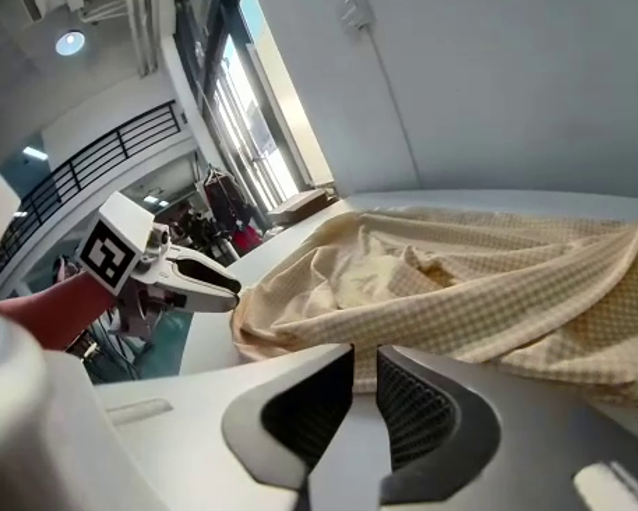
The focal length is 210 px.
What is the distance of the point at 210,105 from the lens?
2573mm

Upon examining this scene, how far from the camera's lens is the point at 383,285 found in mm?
205

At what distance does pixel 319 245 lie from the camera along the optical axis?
387 millimetres

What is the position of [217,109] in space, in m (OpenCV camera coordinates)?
(-1.469, -1.920, 2.479)

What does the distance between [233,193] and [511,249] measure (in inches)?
135.48

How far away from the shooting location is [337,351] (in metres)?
0.096

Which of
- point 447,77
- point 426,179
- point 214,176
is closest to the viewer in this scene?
point 447,77

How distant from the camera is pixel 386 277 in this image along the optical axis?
0.211m

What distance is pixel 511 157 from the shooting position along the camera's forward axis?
282 millimetres

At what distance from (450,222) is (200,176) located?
525.2 cm

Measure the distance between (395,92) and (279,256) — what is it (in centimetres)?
49.7

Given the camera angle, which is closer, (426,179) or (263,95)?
(426,179)

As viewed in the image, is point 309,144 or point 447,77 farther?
point 309,144

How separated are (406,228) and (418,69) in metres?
0.385

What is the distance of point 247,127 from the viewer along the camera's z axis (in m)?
2.082

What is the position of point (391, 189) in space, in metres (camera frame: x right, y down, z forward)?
(0.225, -0.213, 0.622)

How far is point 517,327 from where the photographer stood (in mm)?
100

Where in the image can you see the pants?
(521,286)
